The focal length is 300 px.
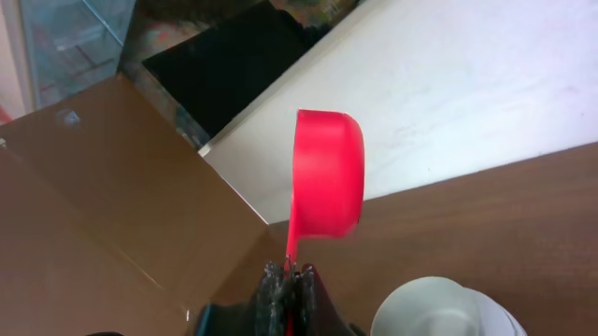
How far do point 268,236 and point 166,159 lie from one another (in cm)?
44.6

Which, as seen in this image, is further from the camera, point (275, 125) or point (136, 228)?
point (136, 228)

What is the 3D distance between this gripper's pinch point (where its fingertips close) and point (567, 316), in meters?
0.375

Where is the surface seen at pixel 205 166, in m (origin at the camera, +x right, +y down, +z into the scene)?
(-0.338, -0.002, 1.123)

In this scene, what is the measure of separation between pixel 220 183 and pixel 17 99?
1.594 m

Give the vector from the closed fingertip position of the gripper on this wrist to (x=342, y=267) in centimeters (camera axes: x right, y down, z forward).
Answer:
(9.7, 17.7, 54.5)

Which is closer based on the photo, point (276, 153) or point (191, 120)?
point (276, 153)

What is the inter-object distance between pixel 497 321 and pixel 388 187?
446mm

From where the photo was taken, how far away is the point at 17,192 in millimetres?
795

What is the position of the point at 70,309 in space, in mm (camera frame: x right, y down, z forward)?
(-585, 369, 778)

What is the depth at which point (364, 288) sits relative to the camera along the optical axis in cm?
54.3

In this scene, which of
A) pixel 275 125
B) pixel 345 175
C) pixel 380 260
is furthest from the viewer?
pixel 275 125

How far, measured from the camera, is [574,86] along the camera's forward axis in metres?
0.435

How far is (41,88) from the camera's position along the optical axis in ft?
5.917

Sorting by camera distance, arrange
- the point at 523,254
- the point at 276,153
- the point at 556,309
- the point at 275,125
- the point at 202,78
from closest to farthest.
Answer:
the point at 556,309, the point at 523,254, the point at 275,125, the point at 276,153, the point at 202,78

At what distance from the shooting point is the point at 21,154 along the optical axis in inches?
32.58

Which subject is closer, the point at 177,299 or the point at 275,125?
the point at 275,125

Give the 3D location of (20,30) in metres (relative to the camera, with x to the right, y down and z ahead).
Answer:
(-1.379, -0.683, 1.504)

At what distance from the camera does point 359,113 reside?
66.0 cm

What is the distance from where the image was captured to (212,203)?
1090 mm

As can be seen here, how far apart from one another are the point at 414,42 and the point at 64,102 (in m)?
1.013

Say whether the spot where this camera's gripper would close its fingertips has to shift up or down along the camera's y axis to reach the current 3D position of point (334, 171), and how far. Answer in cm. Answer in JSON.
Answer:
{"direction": "up", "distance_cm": 3.3}

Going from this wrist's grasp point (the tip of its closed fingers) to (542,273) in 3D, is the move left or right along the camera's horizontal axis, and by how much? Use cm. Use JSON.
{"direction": "right", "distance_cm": 29.7}

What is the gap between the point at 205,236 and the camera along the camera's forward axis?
3.391ft

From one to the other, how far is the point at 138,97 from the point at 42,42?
1.088 metres

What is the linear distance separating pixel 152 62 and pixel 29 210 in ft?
2.080

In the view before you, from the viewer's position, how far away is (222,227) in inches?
42.65
